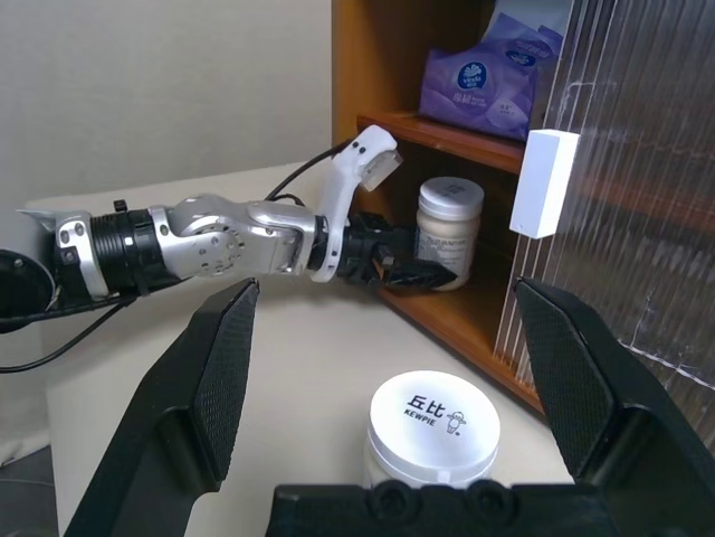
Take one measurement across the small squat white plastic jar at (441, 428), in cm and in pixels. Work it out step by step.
Physical size ~ 5.4 cm
Edge pixels: (369, 427), (499, 430)
Size in the image = sqrt((499 - 369)**2 + (430 - 427)**2) = 130 px
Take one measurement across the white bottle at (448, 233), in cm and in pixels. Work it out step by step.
Physical size ~ 4.7 cm
Edge pixels: (419, 230), (476, 237)
Size in the image = sqrt((476 - 419)**2 + (237 - 230)**2) = 57 px
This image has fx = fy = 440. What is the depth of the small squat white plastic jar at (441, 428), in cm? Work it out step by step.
Distance from the camera = focal length * physical size / size in the image = 440 * 5.4 / 130 = 18.3 cm
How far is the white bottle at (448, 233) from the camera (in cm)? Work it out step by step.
Distance from the camera = focal length * physical size / size in the image = 440 * 4.7 / 57 = 36.3 cm
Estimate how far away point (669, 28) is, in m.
0.18
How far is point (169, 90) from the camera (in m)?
0.86
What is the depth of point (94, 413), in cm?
29.6
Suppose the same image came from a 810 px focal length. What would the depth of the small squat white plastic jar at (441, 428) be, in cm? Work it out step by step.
Distance from the camera = focal length * physical size / size in the image = 810 * 5.4 / 130 = 33.6 cm
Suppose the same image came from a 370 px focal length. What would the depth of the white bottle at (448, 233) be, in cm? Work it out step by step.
Distance from the camera = focal length * physical size / size in the image = 370 * 4.7 / 57 = 30.5 cm
